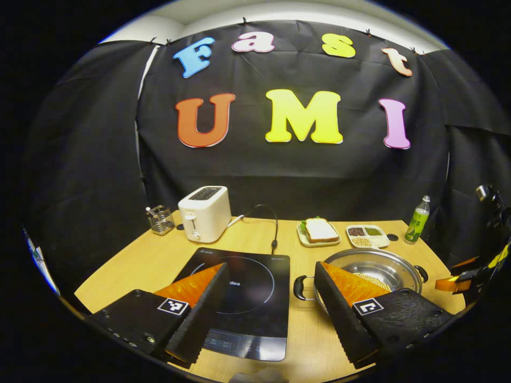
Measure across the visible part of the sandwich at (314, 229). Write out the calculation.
True size ≈ 10.5 cm
Edges: (303, 230), (334, 229)
Size in the image = √((334 − 303)² + (230 − 229)²) = 31 px
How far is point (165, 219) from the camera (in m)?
0.527
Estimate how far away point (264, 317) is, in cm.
21.4
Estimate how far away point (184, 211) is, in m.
0.456
